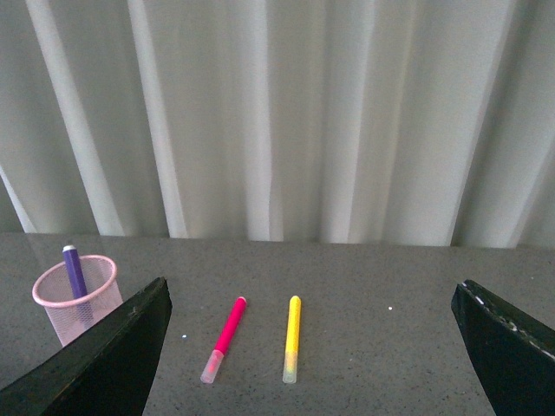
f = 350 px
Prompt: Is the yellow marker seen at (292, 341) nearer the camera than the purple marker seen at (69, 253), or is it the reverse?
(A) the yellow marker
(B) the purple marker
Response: B

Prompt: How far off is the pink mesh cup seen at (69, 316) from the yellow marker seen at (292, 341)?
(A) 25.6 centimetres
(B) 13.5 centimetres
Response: A

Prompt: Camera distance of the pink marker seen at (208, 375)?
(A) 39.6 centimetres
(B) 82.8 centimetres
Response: A

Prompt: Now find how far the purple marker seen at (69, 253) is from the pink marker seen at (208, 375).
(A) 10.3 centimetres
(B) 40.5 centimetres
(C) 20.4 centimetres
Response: C

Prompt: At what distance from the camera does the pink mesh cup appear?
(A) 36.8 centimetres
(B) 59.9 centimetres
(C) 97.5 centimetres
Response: A

